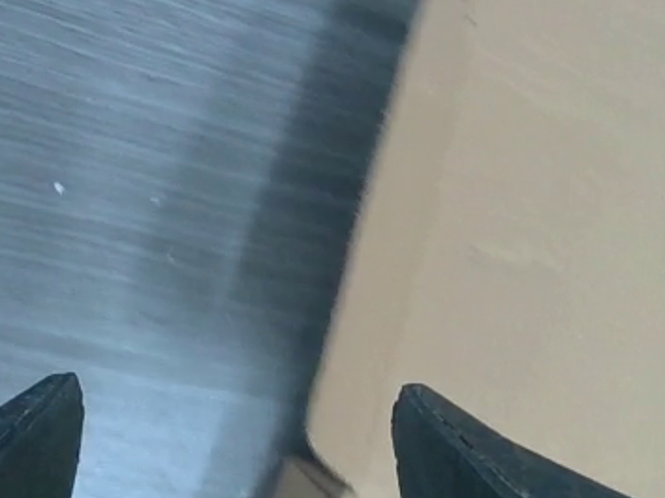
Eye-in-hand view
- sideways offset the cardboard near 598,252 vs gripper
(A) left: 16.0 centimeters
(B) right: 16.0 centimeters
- B
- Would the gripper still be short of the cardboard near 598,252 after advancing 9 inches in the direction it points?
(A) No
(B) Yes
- A
